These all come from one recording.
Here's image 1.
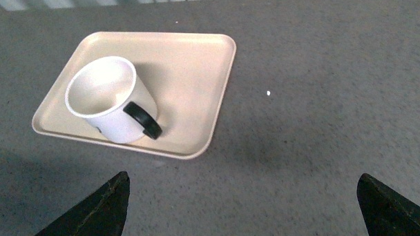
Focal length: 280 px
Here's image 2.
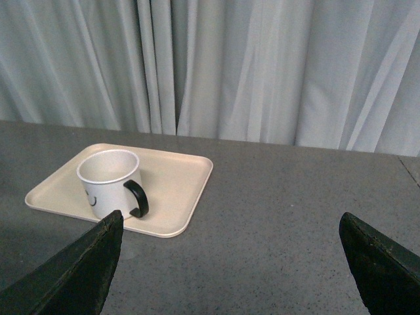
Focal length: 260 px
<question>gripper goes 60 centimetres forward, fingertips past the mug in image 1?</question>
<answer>yes</answer>
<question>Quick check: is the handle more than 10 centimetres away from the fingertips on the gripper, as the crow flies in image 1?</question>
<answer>yes</answer>
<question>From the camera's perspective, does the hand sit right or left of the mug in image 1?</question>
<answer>right</answer>
